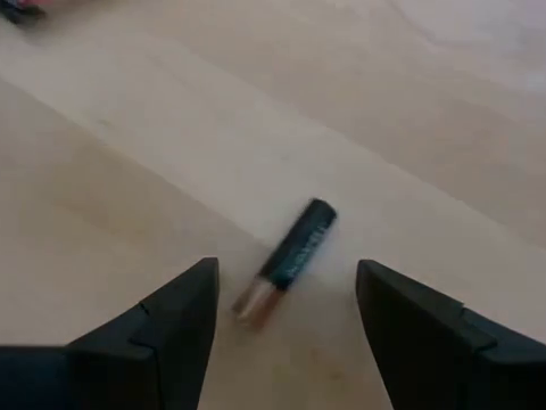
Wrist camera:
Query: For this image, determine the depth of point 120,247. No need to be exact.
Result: 11 cm from the camera.
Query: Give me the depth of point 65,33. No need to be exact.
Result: Close to 13 cm.
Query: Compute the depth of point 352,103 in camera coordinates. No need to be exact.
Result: Approximately 12 cm.
